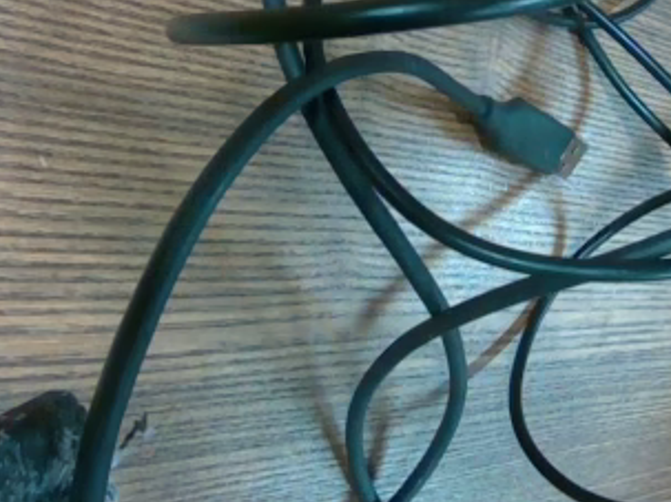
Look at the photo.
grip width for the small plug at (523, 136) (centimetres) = 1.5
